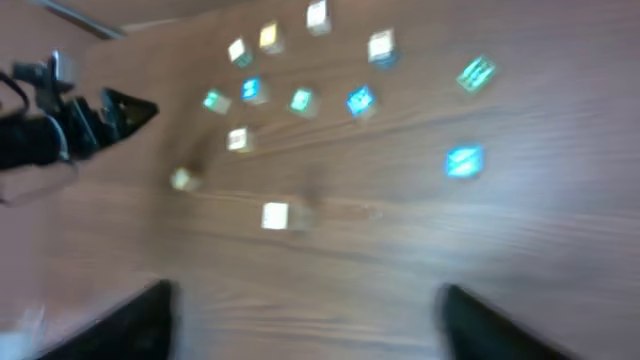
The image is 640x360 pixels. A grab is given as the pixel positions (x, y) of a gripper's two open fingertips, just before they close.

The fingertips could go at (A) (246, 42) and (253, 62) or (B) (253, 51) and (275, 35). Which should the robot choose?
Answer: A

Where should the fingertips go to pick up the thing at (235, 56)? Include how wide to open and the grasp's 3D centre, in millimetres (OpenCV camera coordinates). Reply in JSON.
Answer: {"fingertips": [[247, 43], [248, 66]], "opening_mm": 46, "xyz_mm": [-124, -222, 582]}

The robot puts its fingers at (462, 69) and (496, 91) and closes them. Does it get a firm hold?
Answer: Yes

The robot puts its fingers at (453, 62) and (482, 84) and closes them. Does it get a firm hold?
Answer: No

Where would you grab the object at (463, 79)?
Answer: [[461, 71], [493, 92]]

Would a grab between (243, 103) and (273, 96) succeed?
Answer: Yes

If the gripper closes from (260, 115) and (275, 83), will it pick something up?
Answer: No

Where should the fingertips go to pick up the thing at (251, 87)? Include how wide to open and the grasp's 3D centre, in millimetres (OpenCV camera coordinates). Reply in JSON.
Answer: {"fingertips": [[250, 109], [267, 78]], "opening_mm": 61, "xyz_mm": [-100, -144, 556]}

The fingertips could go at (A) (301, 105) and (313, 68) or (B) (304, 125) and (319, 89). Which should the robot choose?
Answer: B

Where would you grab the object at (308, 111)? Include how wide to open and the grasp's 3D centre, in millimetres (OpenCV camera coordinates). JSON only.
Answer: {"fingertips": [[302, 119], [316, 94]], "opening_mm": 44, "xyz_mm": [-12, -111, 503]}

